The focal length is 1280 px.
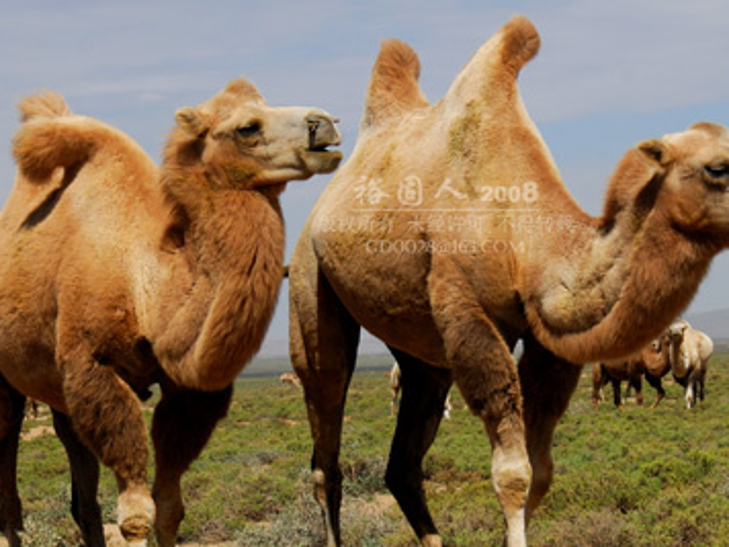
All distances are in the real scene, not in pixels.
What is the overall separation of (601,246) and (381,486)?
32.6ft

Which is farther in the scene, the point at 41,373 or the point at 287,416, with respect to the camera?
the point at 287,416

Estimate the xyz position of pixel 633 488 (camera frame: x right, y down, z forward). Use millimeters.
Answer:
(2617, 2093, 12379)

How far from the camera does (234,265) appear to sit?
7.44 metres

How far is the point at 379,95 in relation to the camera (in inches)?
358

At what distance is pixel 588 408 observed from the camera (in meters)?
32.2

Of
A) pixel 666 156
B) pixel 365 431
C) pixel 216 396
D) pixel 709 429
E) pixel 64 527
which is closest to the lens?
pixel 666 156

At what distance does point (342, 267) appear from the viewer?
8.23 meters

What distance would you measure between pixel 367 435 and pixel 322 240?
66.1 ft

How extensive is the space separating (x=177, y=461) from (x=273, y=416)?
31365 mm

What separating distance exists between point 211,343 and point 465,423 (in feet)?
77.9

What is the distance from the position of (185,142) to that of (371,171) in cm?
126

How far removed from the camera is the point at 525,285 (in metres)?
7.35

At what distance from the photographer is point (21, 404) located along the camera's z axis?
937cm

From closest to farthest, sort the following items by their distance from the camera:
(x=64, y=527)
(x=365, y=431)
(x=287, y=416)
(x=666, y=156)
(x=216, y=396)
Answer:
(x=666, y=156), (x=216, y=396), (x=64, y=527), (x=365, y=431), (x=287, y=416)

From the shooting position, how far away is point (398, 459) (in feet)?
29.1

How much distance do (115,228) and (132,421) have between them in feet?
4.00

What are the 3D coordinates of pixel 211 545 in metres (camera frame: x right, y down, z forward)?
(-1.59, 2.85, 13.69)

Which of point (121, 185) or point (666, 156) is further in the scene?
point (121, 185)

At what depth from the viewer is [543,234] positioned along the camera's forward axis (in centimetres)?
735

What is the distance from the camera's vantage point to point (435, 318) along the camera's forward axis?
7.44 m

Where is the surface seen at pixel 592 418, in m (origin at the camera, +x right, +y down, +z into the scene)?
(5.06, 3.23, 28.28)

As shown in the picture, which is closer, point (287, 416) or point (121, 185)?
point (121, 185)
